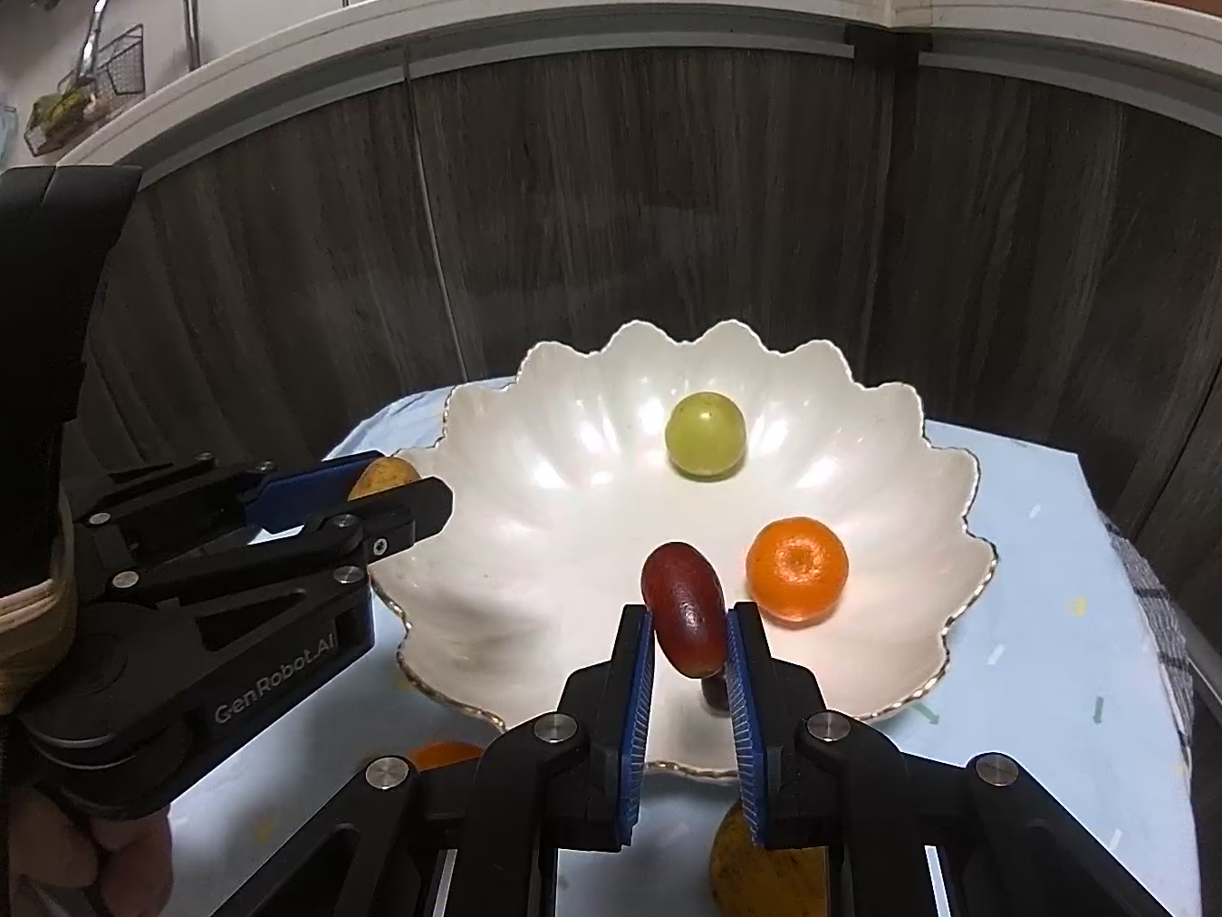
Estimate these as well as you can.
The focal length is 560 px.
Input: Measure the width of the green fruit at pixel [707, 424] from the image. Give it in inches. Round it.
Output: Just about 2 in.
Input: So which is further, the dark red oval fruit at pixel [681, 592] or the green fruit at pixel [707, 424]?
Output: It's the green fruit.
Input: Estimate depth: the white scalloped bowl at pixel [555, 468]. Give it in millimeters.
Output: Maybe 327 mm.
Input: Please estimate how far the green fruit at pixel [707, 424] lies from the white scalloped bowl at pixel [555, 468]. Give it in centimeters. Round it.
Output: Roughly 9 cm in a straight line.
